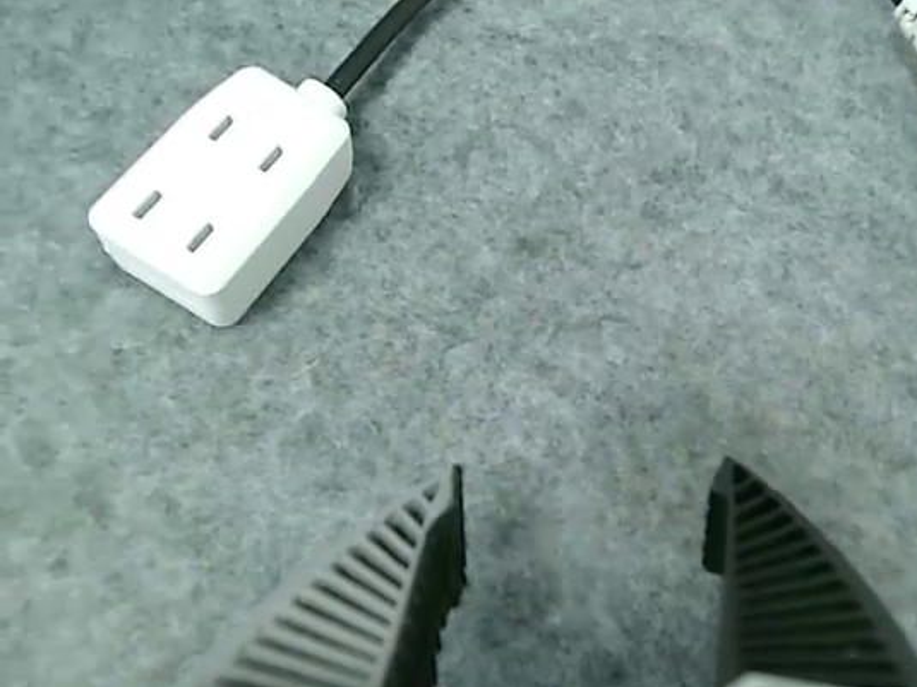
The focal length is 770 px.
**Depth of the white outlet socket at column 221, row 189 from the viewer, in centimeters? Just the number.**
13.9

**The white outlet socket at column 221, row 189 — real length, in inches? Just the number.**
2.0

